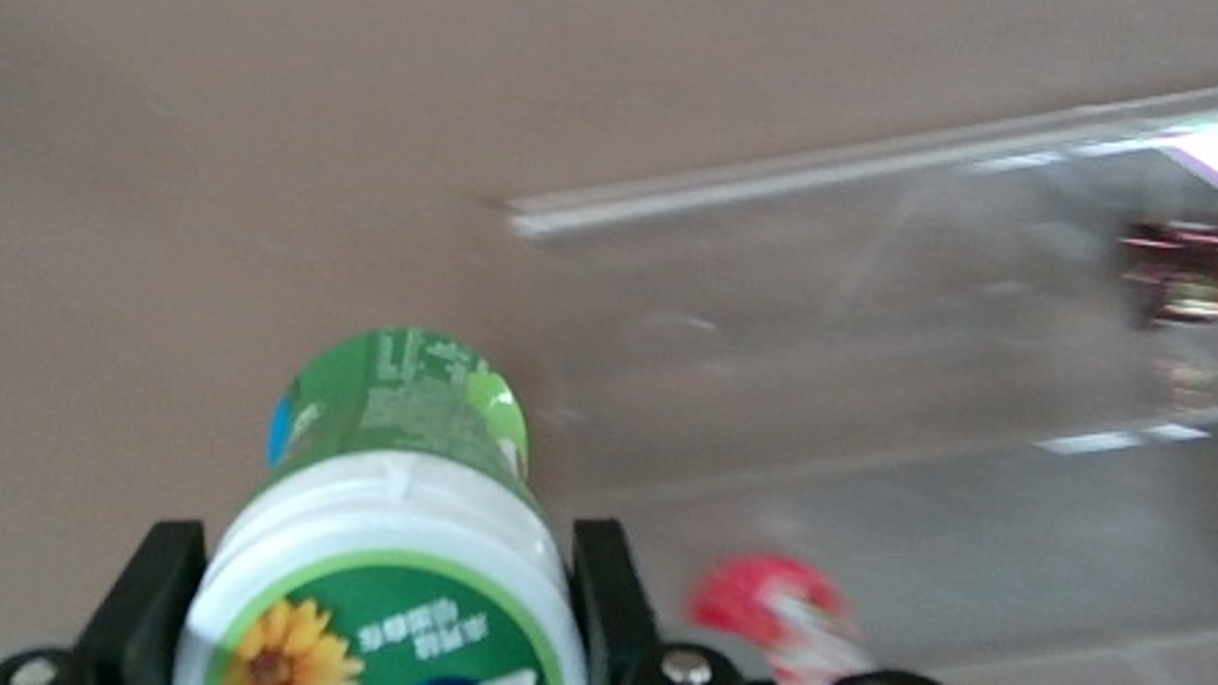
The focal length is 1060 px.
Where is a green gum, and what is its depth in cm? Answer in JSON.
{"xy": [383, 628], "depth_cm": 13.0}
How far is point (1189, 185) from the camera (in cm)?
40.1
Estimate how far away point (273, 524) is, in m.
0.13
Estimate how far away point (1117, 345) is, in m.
0.42
